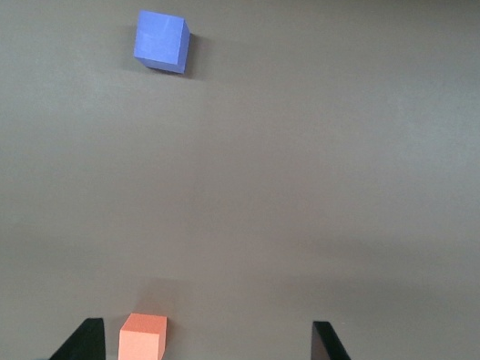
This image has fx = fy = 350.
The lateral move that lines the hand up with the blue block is 81 mm to the left.
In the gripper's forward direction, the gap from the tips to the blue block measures 327 mm.
